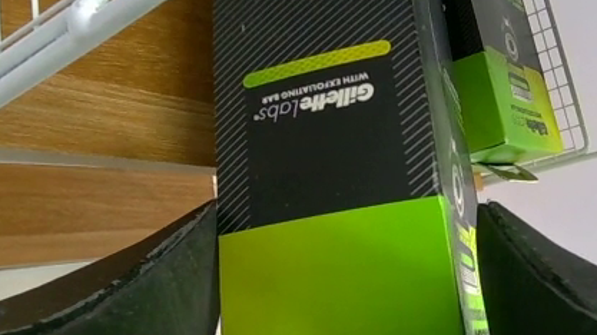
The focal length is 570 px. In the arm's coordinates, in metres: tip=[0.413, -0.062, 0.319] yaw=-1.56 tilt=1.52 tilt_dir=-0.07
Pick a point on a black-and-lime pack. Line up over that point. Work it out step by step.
Black-and-lime pack: at (355, 331)
Going straight down, the gripper lands at: (357, 210)
Gap right in the image ≈ -0.010 m
Gap up in the image ≈ -0.035 m
Image right, in the arm's axes = (cos(yaw), sin(yaw)) = (cos(-1.56), sin(-1.56)) = (0.011, -1.000)
Image up, in the arm's axes = (-sin(yaw), cos(yaw)) = (1.000, 0.011)
Move = gap right × image right + gap up × image up = -0.010 × (0.011, -1.000) + (-0.035) × (1.000, 0.011) = (-0.035, 0.010) m
Goal = tip + move = (0.413, -0.062) + (-0.035, 0.010) = (0.378, -0.052) m
Length of the move = √((-0.035)² + 0.010²) = 0.036 m
Lined up before moving (within 0.02 m)? 0.036 ≥ 0.02, so no
